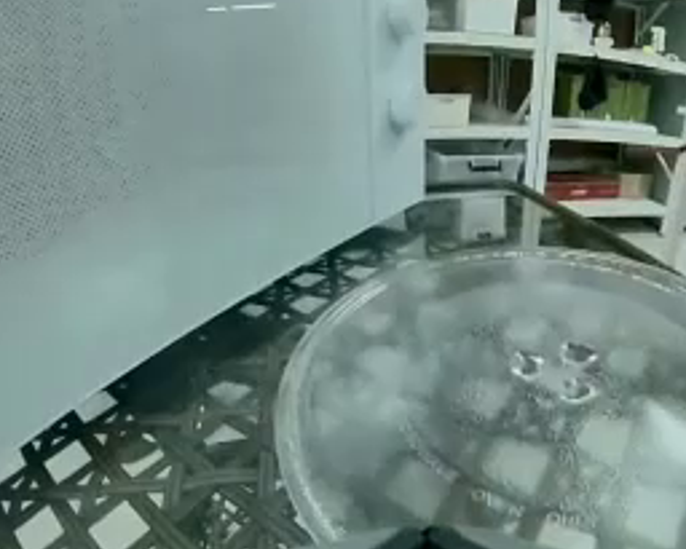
Point (x=612, y=175) lies at roughly 82.6 inches from the camera.
The real-world distance between point (x=151, y=523) and point (x=263, y=162) is approximately 7.6 inches.
Looking at point (x=309, y=207) and point (x=427, y=62), the camera sits closer to point (x=309, y=207).
The distance between the lens and point (x=263, y=162) is 9.5 inches.
Ranking point (x=213, y=376) and point (x=481, y=245) by depth, the farther comes out as point (x=481, y=245).
The depth of point (x=151, y=523) is 5.5 inches.
The straight-line distance between point (x=309, y=207) and point (x=427, y=62) is 90.1 inches.
